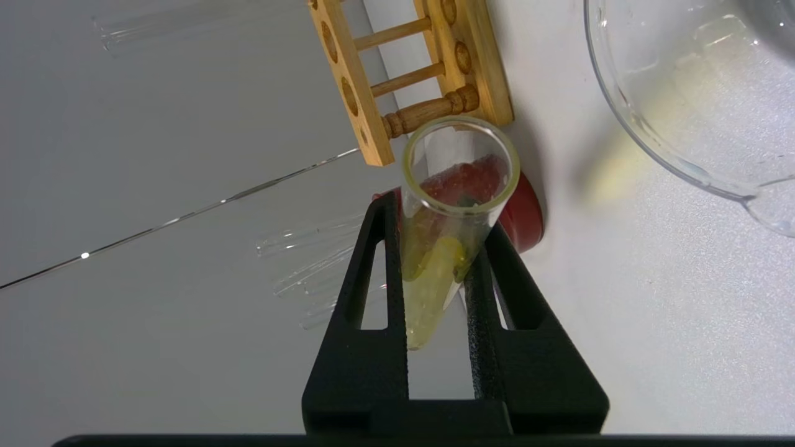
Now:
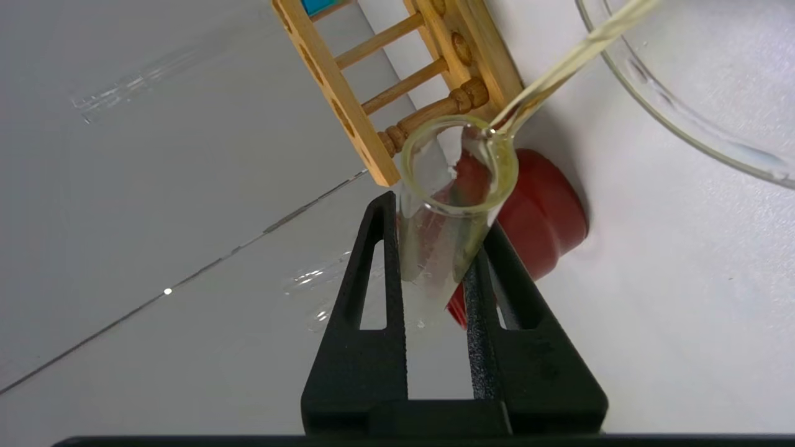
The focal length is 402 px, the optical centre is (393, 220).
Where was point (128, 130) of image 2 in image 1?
[106, 70]
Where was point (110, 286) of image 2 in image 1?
[56, 228]
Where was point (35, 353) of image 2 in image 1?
out of view
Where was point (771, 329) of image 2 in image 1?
[674, 325]
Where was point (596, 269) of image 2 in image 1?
[543, 271]
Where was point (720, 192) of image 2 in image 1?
[656, 208]
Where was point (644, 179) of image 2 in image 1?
[599, 193]
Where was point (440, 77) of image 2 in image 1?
[434, 79]
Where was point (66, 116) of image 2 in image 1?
[38, 41]
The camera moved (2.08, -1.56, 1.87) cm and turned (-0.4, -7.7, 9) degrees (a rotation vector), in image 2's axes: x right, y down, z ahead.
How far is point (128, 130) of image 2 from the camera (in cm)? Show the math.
Same point in image 1: (106, 70)
Lens distortion: small
Corrected for the turn = (106, 70) rotated by (0.4, 7.7, -9) degrees = (162, 118)
Parallax in x = 162 - 128 = 34 px
Pixels from centre = 162 - 393 = -231 px
Depth = (focal length * move right - pixels from centre * move ahead) / parallax = (402 * 2.08 - (-231) * 1.87) / 34 = (836.16 - (-431.97)) / 34 = 1268.13 / 34 = 37.3 cm
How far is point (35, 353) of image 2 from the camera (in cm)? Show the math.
Same point in image 1: out of view, so can't triangulate
Depth by eye ≈ 39.3 cm
